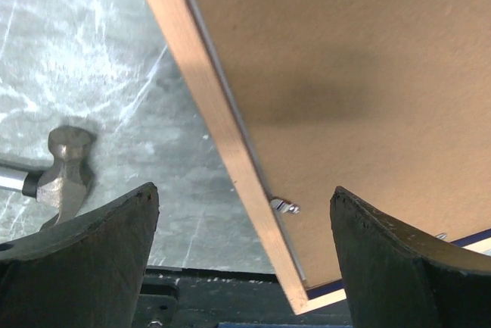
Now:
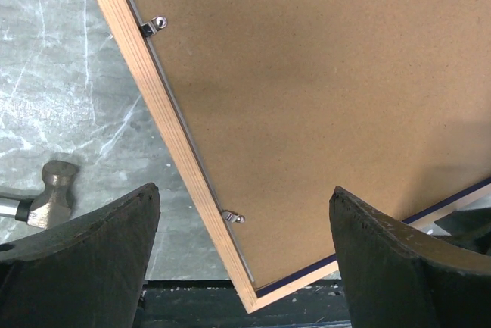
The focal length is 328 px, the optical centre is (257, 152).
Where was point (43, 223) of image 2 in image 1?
[54, 202]
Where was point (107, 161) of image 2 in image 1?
[129, 129]
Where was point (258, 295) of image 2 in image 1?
[309, 297]
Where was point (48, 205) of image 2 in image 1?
[57, 181]
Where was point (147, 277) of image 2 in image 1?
[180, 265]
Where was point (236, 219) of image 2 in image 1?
[288, 208]
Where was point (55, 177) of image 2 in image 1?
[63, 148]
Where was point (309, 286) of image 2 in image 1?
hidden
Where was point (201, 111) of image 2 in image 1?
[249, 67]
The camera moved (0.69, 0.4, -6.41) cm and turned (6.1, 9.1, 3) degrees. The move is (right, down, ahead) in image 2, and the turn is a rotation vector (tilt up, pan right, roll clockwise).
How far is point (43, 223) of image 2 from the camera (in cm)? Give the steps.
In image 1: (54, 202)
Lens distortion: small
Without the rotation = (54, 202) rotated by (-6.1, -9.1, -3) degrees = (-29, 261)
Shift in x = -29 - 43 = -72 px
Pixels from centre = -29 - 257 = -286 px
Depth = (focal length · move right - pixels from centre · move ahead) / shift = (328 · 0.69 - (-286) · (-6.41)) / (-72) = (226.32 - 1833.26) / (-72) = -1606.94 / (-72) = 22.3 cm
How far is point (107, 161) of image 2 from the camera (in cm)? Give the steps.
In image 1: (129, 129)
Lens distortion: small
Without the rotation = (129, 129) rotated by (-6.1, -9.1, -3) degrees = (64, 172)
Shift in x = 64 - 107 = -43 px
Pixels from centre = 64 - 257 = -193 px
Depth = (focal length · move right - pixels from centre · move ahead) / shift = (328 · 0.69 - (-193) · (-6.41)) / (-43) = (226.32 - 1237.13) / (-43) = -1010.81 / (-43) = 23.5 cm
